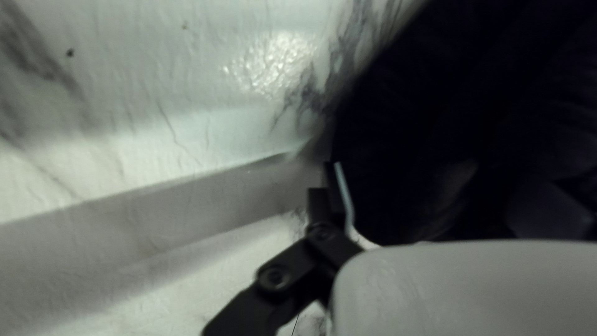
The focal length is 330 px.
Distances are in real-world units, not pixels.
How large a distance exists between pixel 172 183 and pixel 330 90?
8.0cm

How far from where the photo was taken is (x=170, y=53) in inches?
4.04

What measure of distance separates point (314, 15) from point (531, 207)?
4.54 inches

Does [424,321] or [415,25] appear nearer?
[424,321]

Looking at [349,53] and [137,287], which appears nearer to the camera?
[349,53]

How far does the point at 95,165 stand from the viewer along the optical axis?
116mm

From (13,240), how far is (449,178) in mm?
167

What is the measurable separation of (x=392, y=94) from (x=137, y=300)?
0.563ft

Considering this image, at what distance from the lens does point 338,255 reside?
0.318ft

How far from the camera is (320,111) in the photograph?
0.15 metres

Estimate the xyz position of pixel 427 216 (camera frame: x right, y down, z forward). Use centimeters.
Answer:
(5.9, 2.0, 13.9)

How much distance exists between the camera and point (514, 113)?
0.12 meters

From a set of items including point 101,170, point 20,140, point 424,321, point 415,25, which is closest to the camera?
point 424,321

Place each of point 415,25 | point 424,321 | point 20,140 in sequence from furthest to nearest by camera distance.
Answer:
point 415,25
point 20,140
point 424,321

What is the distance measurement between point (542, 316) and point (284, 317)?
0.06m

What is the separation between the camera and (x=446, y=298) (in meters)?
0.07

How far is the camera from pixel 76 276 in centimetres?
14.7

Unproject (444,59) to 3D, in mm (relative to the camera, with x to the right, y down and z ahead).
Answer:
(63, -44, 132)

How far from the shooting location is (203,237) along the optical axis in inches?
6.85

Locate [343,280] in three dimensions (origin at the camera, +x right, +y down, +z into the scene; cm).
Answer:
(1.3, 2.5, 7.5)

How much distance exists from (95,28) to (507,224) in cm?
16.9

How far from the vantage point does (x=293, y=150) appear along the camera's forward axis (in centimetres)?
16.2
